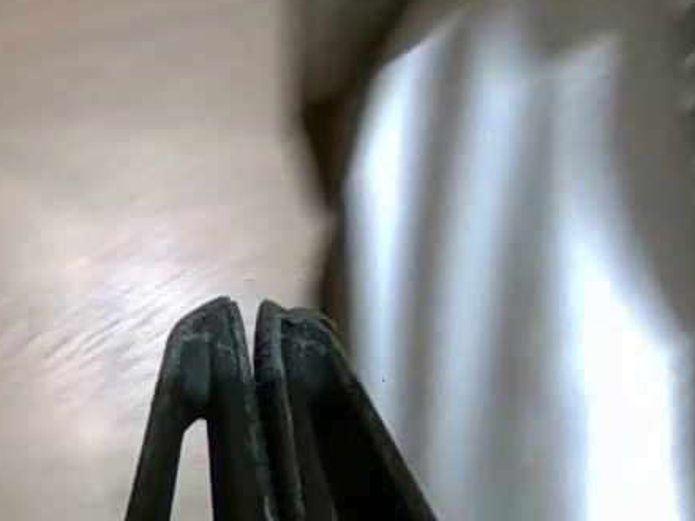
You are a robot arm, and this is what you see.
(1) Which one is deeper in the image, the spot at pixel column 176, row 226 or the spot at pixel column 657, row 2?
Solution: The spot at pixel column 176, row 226.
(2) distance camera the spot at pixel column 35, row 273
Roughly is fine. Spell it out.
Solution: Eight hundred fifty-four millimetres.
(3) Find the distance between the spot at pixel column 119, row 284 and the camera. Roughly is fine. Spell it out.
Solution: Eight hundred sixty-five millimetres.
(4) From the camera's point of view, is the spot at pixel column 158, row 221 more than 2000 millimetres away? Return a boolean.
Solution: False
